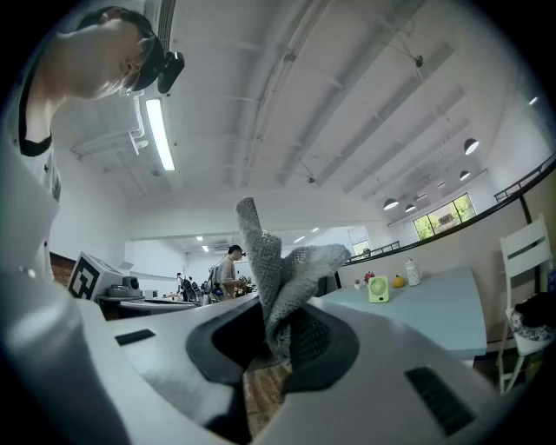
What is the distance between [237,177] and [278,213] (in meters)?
1.362

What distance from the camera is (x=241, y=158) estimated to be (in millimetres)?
2418

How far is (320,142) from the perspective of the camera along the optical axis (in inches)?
110.53

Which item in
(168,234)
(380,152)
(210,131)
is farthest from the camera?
(380,152)

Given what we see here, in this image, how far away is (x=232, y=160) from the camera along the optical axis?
8.533 ft

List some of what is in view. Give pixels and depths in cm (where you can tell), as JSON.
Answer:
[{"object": "fan", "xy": [378, 289], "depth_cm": 64.3}, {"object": "grey cloth", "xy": [276, 279]}]

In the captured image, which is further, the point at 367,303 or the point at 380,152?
the point at 380,152

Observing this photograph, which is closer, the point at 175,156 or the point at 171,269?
the point at 175,156

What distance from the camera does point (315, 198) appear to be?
13.634 ft

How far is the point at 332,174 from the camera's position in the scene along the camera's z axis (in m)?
3.792

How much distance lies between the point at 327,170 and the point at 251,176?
2.441m

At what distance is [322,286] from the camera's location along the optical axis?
1.423 metres

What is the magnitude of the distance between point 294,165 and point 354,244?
4.678 metres

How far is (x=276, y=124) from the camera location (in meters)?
2.156

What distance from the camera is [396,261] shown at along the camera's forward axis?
841mm

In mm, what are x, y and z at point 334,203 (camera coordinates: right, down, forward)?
(1995, -789, 4406)

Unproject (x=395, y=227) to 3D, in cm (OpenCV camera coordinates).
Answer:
(584.2, 6.2, 520.4)

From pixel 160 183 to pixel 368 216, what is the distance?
723.1cm
